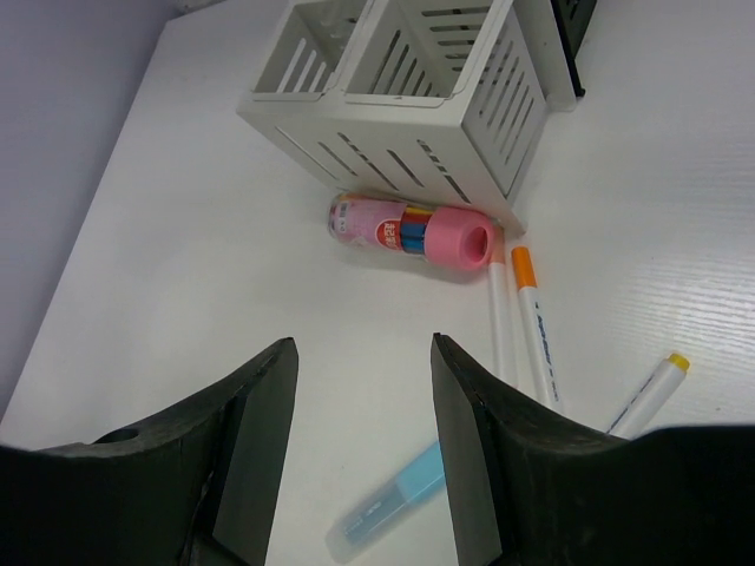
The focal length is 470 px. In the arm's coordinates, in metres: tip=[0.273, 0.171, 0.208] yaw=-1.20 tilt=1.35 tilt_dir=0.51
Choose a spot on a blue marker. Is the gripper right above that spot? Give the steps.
Blue marker: at (420, 480)
Going straight down, the gripper lands at: (526, 421)
Offset right in the picture ≈ -0.070 m
Offset up in the picture ≈ -0.033 m
Picture right, in the arm's axes = (cos(yaw), sin(yaw)) = (cos(-1.20), sin(-1.20)) = (0.362, -0.932)
Picture up, in the arm's axes = (-sin(yaw), cos(yaw)) = (0.932, 0.362)
Move = offset right · picture right + offset up · picture up = -0.070 · (0.362, -0.932) + (-0.033) · (0.932, 0.362) = (-0.056, 0.053) m
New position = tip + move = (0.273, 0.171) + (-0.056, 0.053) = (0.217, 0.224) m
Distance to move = √((-0.056)² + 0.053²) = 0.077 m
Lined up (within 0.02 m)? 0.077 ≥ 0.02, so no
